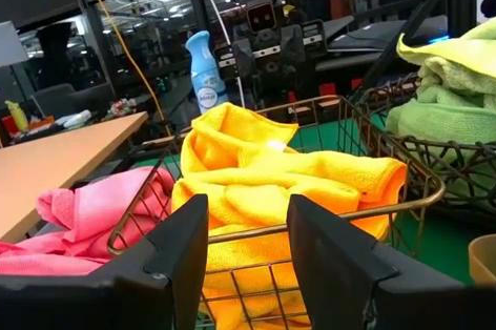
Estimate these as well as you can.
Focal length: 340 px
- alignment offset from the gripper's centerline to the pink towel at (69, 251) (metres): left: 0.161; down: 0.169
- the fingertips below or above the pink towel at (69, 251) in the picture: above
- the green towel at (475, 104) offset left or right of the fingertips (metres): right: 0.224
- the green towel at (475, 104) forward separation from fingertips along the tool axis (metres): 0.198
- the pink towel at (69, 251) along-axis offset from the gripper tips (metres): 0.211
